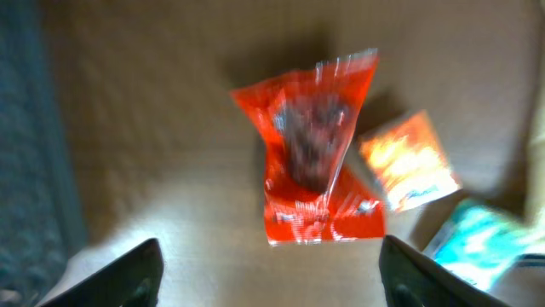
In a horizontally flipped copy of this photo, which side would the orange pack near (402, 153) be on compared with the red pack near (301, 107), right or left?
left
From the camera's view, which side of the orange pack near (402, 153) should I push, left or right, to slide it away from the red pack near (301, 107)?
left
